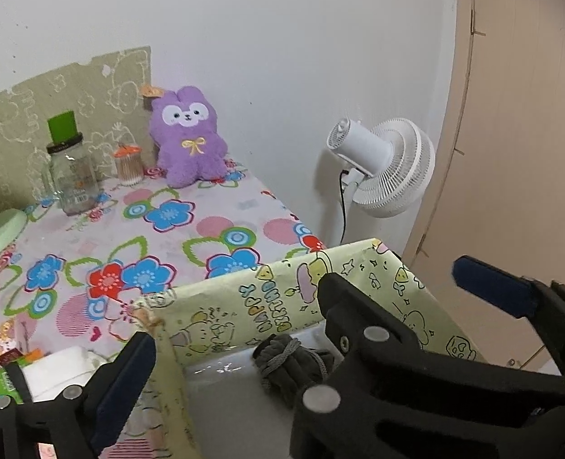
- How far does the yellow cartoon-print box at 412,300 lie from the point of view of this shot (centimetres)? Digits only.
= 19
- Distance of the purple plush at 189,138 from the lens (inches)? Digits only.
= 19
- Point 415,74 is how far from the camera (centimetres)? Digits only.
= 81
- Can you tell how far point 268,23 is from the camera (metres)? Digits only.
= 0.53
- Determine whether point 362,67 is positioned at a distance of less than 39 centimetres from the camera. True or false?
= False.
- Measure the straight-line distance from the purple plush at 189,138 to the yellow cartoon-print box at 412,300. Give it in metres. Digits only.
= 0.45
